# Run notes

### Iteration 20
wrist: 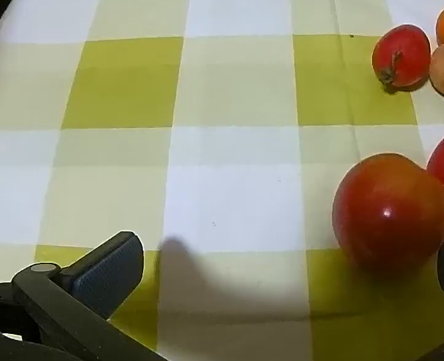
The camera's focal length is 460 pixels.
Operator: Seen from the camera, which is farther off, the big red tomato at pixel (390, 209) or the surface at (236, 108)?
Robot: The surface at (236, 108)
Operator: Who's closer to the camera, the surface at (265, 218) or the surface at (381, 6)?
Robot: The surface at (265, 218)
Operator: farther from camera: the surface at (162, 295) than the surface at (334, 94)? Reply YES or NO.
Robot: NO

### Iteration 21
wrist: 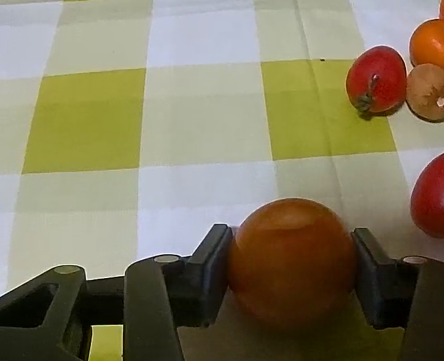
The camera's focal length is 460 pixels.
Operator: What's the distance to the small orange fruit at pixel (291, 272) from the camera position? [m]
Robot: 0.127 metres
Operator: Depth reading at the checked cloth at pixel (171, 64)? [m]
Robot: 0.221 metres
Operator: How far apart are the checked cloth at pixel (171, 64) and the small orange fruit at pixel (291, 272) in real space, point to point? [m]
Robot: 0.133 metres
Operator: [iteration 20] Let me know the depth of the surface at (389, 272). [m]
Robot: 0.149 metres

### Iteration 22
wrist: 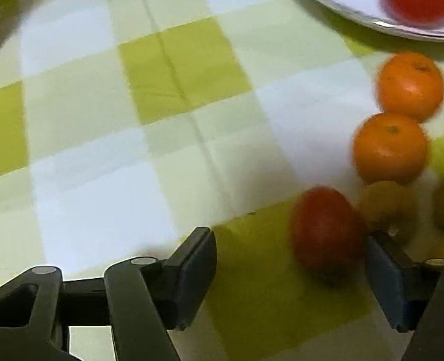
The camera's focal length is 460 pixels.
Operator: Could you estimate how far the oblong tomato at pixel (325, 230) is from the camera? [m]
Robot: 0.157 metres
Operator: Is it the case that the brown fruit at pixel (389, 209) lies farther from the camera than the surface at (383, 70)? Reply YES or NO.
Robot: NO
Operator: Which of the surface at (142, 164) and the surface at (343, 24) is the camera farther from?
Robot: The surface at (343, 24)
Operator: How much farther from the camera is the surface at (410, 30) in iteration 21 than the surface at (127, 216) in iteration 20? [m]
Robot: 0.039 metres
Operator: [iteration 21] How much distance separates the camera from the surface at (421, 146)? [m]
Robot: 0.193 metres

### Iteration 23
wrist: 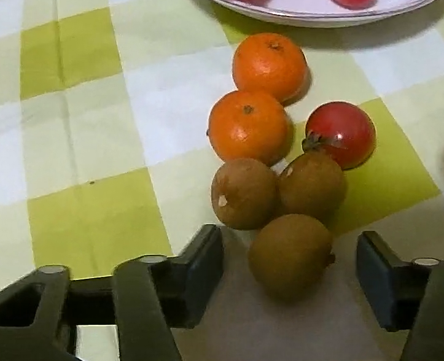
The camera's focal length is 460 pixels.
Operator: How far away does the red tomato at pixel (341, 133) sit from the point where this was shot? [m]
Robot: 0.174 metres
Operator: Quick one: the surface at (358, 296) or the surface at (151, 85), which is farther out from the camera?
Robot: The surface at (151, 85)
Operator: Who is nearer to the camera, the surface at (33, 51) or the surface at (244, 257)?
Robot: The surface at (244, 257)
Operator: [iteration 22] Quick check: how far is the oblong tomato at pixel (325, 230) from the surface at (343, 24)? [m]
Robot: 0.129 metres

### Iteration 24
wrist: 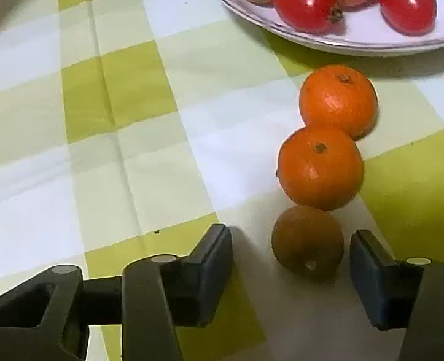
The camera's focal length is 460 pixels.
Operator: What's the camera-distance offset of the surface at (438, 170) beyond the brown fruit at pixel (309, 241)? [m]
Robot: 0.030 metres
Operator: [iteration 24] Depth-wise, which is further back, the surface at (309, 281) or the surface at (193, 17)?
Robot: The surface at (193, 17)

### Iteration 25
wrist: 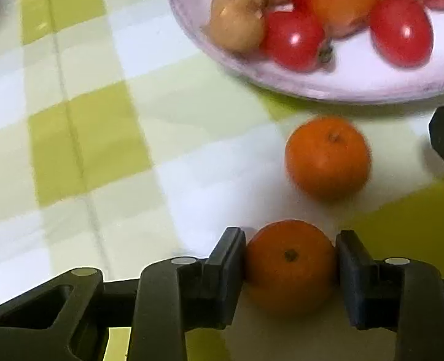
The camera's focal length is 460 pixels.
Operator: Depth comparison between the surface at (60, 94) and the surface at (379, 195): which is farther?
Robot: The surface at (60, 94)
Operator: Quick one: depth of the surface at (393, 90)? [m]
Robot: 0.187 metres
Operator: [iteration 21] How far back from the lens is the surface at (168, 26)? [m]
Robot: 0.235 metres
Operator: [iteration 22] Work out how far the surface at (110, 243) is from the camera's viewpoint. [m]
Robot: 0.183 metres
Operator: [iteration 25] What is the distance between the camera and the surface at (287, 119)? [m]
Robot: 0.204 metres
